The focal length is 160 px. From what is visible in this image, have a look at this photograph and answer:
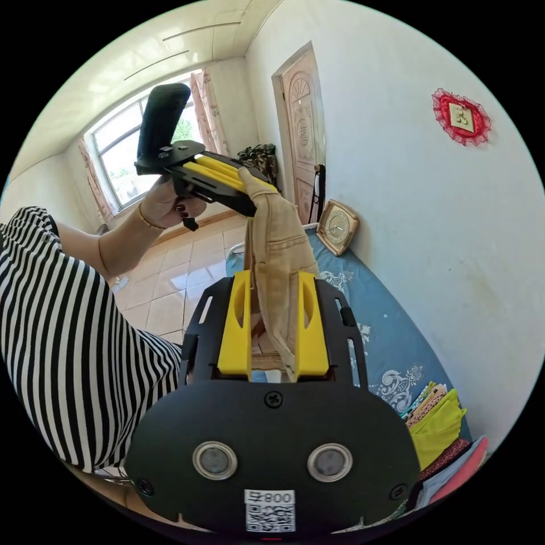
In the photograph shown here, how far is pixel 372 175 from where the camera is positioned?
72.0 cm

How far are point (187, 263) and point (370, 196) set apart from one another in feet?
8.345

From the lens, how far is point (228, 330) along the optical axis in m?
0.073

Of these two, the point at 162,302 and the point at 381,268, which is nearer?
the point at 381,268

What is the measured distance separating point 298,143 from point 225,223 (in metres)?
2.072

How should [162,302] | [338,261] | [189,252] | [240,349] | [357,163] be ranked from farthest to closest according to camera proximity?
[189,252] > [162,302] > [338,261] > [357,163] > [240,349]

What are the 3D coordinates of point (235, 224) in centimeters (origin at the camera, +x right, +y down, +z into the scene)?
(-77.0, -101.8, 292.4)

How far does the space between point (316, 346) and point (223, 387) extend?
0.043m

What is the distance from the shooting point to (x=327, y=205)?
1192 millimetres

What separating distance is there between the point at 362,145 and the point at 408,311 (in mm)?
1045

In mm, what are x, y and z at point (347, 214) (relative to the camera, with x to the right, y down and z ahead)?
(520, -454, 1031)

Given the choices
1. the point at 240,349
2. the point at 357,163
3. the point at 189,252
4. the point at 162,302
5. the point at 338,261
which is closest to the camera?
the point at 240,349

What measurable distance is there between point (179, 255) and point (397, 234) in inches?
118.22

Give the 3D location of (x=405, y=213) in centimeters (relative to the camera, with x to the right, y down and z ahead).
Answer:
(66.8, -32.9, 61.8)

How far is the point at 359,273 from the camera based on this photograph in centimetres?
103.8

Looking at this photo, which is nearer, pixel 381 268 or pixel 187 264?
pixel 381 268

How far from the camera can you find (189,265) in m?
2.292

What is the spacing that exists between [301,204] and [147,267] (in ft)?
9.570

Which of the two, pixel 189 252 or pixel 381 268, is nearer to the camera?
pixel 381 268

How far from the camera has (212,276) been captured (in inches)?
81.92

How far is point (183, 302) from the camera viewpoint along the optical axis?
1826 mm

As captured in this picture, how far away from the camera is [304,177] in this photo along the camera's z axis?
5.416 feet

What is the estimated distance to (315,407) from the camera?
0.137 feet
